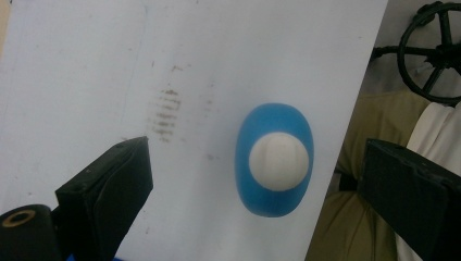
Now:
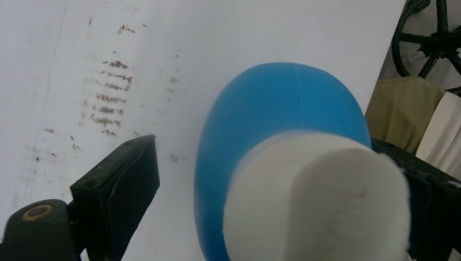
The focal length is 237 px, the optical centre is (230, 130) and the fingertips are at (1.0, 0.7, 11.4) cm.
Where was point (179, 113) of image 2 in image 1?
[214, 125]
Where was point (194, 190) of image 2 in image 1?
[236, 181]
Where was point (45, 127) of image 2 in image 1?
[121, 136]
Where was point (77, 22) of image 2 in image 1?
[144, 65]
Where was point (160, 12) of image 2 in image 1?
[200, 56]
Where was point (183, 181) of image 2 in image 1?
[216, 173]
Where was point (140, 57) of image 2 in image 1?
[186, 87]
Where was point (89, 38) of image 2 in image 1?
[152, 75]
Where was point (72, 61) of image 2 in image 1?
[140, 91]
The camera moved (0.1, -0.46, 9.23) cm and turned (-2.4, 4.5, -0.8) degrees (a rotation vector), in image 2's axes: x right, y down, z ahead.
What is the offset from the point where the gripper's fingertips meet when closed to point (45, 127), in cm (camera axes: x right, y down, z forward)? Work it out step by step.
Same point in image 1: (121, 136)
Lens distortion: small
With the camera's turn undone = (121, 136) rotated by (2.4, -4.5, 0.8) degrees = (98, 124)
Disparity in x = 98 - 45 = 53 px
Pixels from centre = 98 - 230 = -132 px
Depth = (focal length × move right - pixels from centre × move ahead) / disparity = (237 × 0.1 - (-132) × 9.23) / 53 = (23.7 - (-1218.36)) / 53 = 1242.06 / 53 = 23.4 cm
Right of the camera ≈ -18.6 cm
Down from the camera ≈ -0.3 cm
Offset = (right, down, depth) - fingertips = (-18.6, -0.3, 23.4) - (1.0, 0.7, 11.4) = (-19.6, -1.0, 12.0) cm
Between the fingers? no
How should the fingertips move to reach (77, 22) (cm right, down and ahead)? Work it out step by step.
Same point in image 1: (144, 65)
Lens distortion: small
With the camera's turn undone = (144, 65) rotated by (2.4, -4.5, 0.8) degrees = (122, 50)
Disparity in x = 122 - 77 = 45 px
Pixels from centre = 122 - 230 = -108 px
Depth = (focal length × move right - pixels from centre × move ahead) / disparity = (237 × 0.1 - (-108) × 9.23) / 45 = (23.7 - (-996.84)) / 45 = 1020.54 / 45 = 22.7 cm
Right of the camera ≈ -14.9 cm
Down from the camera ≈ -10.5 cm
Offset = (right, down, depth) - fingertips = (-14.9, -10.5, 22.7) - (1.0, 0.7, 11.4) = (-15.9, -11.2, 11.3) cm
Between the fingers? no
